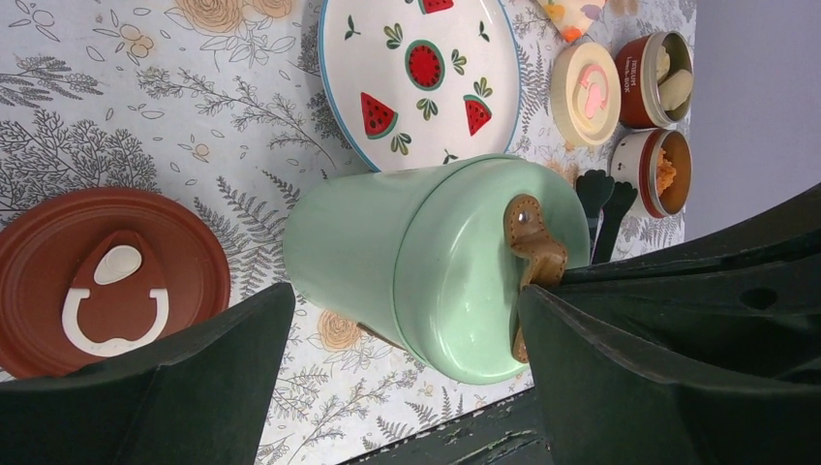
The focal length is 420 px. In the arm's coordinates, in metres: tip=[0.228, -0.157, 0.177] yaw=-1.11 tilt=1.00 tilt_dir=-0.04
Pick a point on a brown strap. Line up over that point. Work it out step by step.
Brown strap: pixel (534, 246)
Spot straight below the gripper: (261, 254)
Gap right in the picture ~ 0.054 m
Gap up in the picture ~ 0.014 m
Picture right, in the arm's axes = (cos(yaw), sin(yaw)) = (cos(-1.11), sin(-1.11)) = (0.445, -0.896)
Picture up, in the arm's axes = (-sin(yaw), cos(yaw)) = (0.896, 0.445)
Move = gap right * picture right + gap up * picture up = 0.054 * (0.445, -0.896) + 0.014 * (0.896, 0.445) = (0.037, -0.042) m
Target = tip + move = (0.228, -0.157) + (0.037, -0.042) = (0.265, -0.199) m
Length of the move = sqrt(0.037**2 + (-0.042)**2) = 0.056 m
Already lined up (within 0.02 m)? 0.056 >= 0.02, so no
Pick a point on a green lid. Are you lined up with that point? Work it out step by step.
Green lid: pixel (457, 275)
Spot straight below the gripper: (261, 254)
Gap right in the picture ~ 0.026 m
Gap up in the picture ~ 0.003 m
Picture right, in the arm's axes = (cos(yaw), sin(yaw)) = (cos(-1.11), sin(-1.11)) = (0.445, -0.896)
Picture up, in the arm's axes = (-sin(yaw), cos(yaw)) = (0.896, 0.445)
Move = gap right * picture right + gap up * picture up = 0.026 * (0.445, -0.896) + 0.003 * (0.896, 0.445) = (0.014, -0.022) m
Target = tip + move = (0.228, -0.157) + (0.014, -0.022) = (0.242, -0.179) m
Length of the move = sqrt(0.014**2 + (-0.022)**2) = 0.026 m
Lined up (within 0.02 m)? 0.026 >= 0.02, so no
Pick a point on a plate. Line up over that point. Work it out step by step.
Plate: pixel (420, 58)
Spot straight below the gripper: (261, 254)
Gap right in the picture ~ 0.126 m
Gap up in the picture ~ 0.157 m
Picture right, in the arm's axes = (cos(yaw), sin(yaw)) = (cos(-1.11), sin(-1.11)) = (0.445, -0.896)
Picture up, in the arm's axes = (-sin(yaw), cos(yaw)) = (0.896, 0.445)
Move = gap right * picture right + gap up * picture up = 0.126 * (0.445, -0.896) + 0.157 * (0.896, 0.445) = (0.197, -0.043) m
Target = tip + move = (0.228, -0.157) + (0.197, -0.043) = (0.425, -0.200) m
Length of the move = sqrt(0.197**2 + (-0.043)**2) = 0.202 m
Already lined up (within 0.02 m)? 0.202 >= 0.02, so no
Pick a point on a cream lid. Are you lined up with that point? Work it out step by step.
Cream lid: pixel (586, 94)
Spot straight below the gripper: (261, 254)
Gap right in the picture ~ 0.352 m
Gap up in the picture ~ 0.167 m
Picture right, in the arm's axes = (cos(yaw), sin(yaw)) = (cos(-1.11), sin(-1.11)) = (0.445, -0.896)
Picture up, in the arm's axes = (-sin(yaw), cos(yaw)) = (0.896, 0.445)
Move = gap right * picture right + gap up * picture up = 0.352 * (0.445, -0.896) + 0.167 * (0.896, 0.445) = (0.306, -0.241) m
Target = tip + move = (0.228, -0.157) + (0.306, -0.241) = (0.534, -0.398) m
Length of the move = sqrt(0.306**2 + (-0.241)**2) = 0.390 m
Lined up (within 0.02 m)? 0.390 >= 0.02, so no
